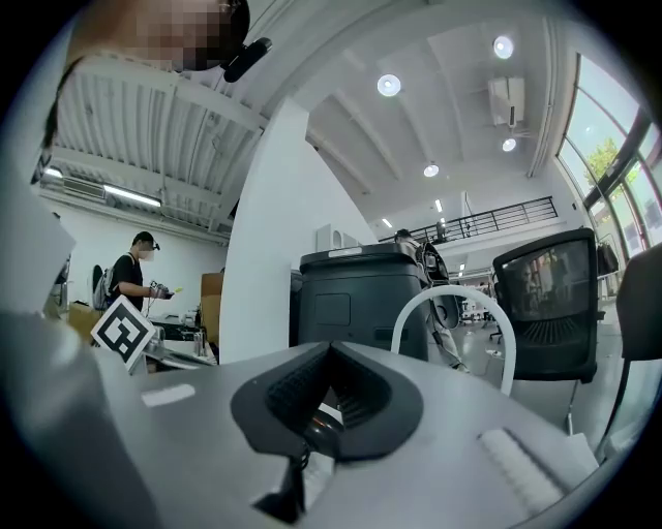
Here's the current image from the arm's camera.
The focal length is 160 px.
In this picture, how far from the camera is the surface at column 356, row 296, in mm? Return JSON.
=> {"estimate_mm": 568}
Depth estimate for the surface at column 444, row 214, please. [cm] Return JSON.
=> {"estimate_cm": 678.3}
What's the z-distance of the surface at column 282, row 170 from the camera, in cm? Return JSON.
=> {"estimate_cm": 73.1}
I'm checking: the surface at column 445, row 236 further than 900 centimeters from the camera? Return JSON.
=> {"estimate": false}
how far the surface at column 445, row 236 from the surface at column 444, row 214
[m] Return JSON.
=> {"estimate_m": 2.249}
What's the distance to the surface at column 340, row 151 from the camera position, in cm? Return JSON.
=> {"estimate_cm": 507.8}
